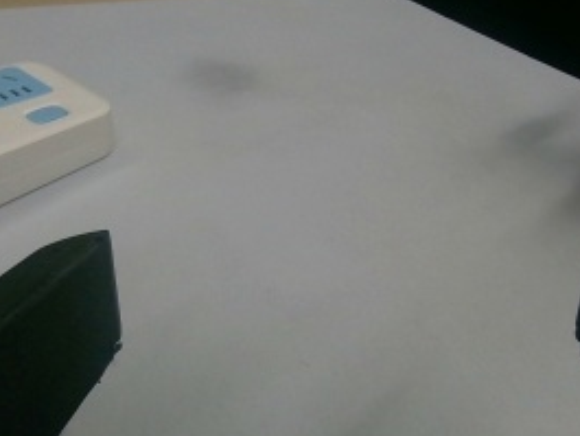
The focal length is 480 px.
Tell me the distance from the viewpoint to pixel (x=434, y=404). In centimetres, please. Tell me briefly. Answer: Relative to the camera, pixel (x=434, y=404) sits at a depth of 19.5 centimetres.
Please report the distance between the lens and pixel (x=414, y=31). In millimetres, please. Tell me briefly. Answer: Pixel (x=414, y=31) has a depth from the camera of 541 millimetres.
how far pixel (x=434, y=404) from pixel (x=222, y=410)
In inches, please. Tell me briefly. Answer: As the crow flies, pixel (x=434, y=404) to pixel (x=222, y=410) is 3.4 inches.
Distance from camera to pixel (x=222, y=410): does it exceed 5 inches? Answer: Yes
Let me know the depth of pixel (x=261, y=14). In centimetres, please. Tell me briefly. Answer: Pixel (x=261, y=14) lies at roughly 48.0 centimetres from the camera.
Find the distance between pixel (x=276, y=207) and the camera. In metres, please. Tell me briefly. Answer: Seen from the camera, pixel (x=276, y=207) lies at a depth of 0.267 metres.
